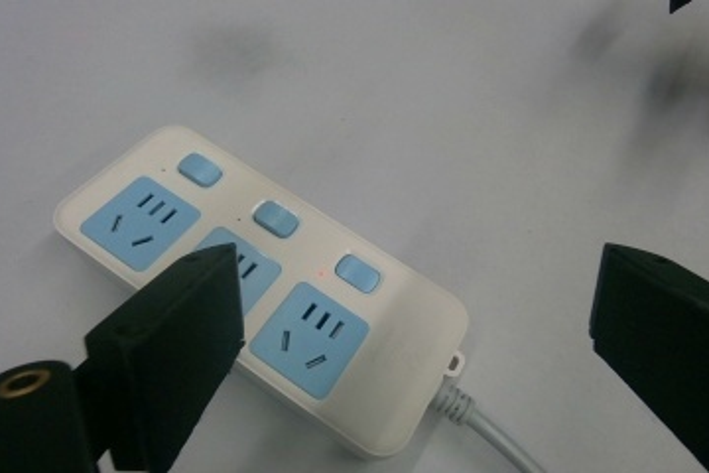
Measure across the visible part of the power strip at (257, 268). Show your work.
Physical size ~ 16.4 cm
Opposite edges: (112, 165), (433, 394)
Size in pixels = sqrt((433 - 112)**2 + (394 - 165)**2) = 394 px
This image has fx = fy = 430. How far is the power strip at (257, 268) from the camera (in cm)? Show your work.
Depth = focal length * physical size / size in pixels = 430 * 16.4 / 394 = 17.9 cm
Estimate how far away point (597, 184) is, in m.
0.265
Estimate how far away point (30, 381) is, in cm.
6.0
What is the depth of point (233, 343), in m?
0.093
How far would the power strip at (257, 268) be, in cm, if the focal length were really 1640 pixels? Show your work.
Depth = focal length * physical size / size in pixels = 1640 * 16.4 / 394 = 68.3 cm
